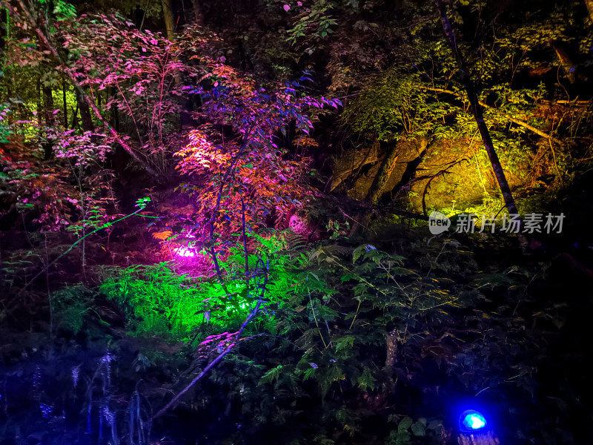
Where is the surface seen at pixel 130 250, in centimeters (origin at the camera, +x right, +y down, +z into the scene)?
(-369, 62, 775)

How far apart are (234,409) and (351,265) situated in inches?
77.7

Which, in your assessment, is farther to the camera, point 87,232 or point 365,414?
point 87,232

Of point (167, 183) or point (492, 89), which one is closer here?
point (492, 89)

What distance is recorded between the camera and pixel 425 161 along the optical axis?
25.0ft

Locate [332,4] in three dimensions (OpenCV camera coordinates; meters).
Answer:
(0.65, -3.93, 6.30)

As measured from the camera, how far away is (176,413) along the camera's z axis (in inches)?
130

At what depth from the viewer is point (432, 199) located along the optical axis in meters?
7.35

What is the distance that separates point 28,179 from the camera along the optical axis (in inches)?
195

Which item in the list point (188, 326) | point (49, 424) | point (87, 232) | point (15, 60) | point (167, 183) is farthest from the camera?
point (167, 183)

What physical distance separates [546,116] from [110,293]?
7.70m

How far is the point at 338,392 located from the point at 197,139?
4.16 meters

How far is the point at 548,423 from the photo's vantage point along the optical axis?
9.26 feet

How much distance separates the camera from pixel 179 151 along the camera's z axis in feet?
18.0

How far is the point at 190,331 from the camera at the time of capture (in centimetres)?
418

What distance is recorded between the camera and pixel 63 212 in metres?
6.84

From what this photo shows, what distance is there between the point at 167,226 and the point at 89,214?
4558 mm

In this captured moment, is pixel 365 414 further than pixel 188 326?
No

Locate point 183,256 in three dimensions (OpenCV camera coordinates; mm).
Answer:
(-1998, 609, 6180)

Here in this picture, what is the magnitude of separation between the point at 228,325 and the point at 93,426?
167 centimetres

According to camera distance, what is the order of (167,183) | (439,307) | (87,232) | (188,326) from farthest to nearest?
(167,183) → (87,232) → (188,326) → (439,307)

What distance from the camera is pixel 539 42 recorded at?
5914 mm

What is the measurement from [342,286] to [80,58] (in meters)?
6.36
